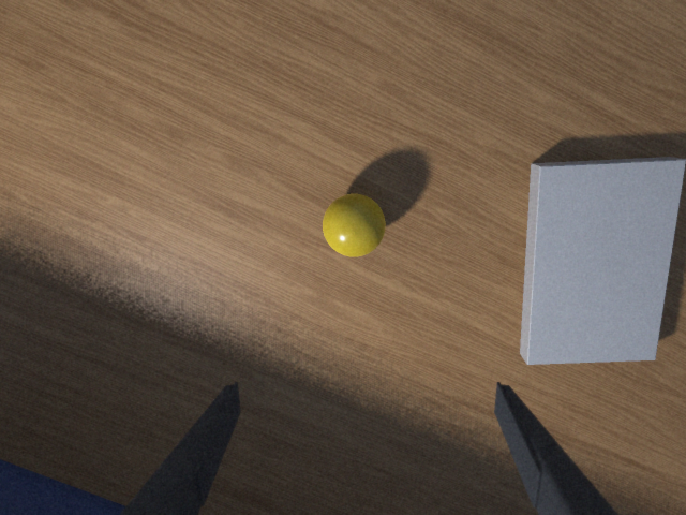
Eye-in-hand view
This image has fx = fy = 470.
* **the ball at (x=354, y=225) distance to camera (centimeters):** 39.3
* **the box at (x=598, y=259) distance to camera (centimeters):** 42.5
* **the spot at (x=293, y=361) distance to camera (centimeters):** 49.7
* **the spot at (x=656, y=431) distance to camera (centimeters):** 50.4
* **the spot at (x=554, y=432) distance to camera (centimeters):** 51.0
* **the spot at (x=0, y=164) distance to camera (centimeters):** 44.9
